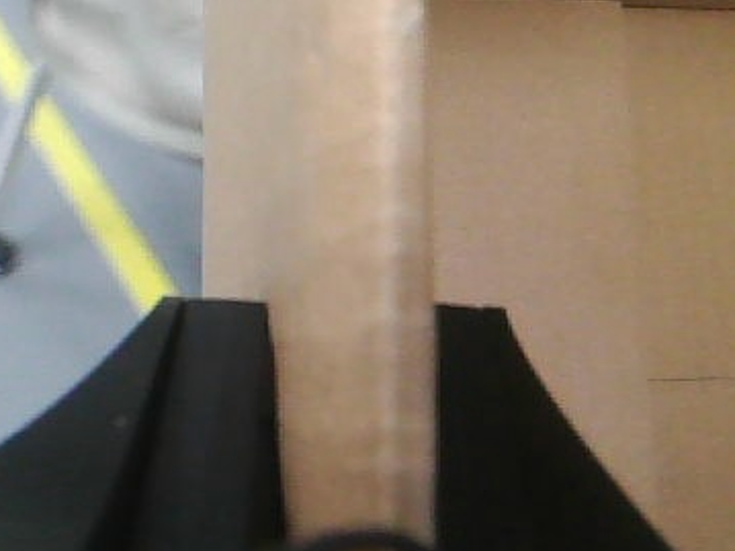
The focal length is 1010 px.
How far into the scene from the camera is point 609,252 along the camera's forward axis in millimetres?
340

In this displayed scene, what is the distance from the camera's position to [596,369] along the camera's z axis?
1.090 feet

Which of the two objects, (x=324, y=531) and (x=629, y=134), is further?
(x=629, y=134)

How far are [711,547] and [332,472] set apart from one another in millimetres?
282

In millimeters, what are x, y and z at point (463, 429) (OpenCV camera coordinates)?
(8, 13, 93)

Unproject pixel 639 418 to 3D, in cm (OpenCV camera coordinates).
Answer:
(8.6, 4.4, 33.7)

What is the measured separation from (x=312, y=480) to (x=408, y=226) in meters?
0.023

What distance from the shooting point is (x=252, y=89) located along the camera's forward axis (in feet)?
0.476

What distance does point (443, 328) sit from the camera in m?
0.107

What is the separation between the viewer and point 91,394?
9.3cm

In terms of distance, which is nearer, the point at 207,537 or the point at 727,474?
the point at 207,537

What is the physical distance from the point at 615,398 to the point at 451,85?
0.112 meters

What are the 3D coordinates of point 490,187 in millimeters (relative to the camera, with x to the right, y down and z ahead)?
(39, -28, 329)

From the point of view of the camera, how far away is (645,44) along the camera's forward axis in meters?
0.356

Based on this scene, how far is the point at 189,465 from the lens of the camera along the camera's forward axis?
0.290ft

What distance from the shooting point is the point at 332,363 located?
9.1 cm

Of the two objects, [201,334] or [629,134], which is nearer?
[201,334]

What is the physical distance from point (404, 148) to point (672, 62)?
0.970 ft

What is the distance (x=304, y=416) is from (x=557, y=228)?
0.826 feet

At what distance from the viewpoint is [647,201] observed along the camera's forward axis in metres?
0.349
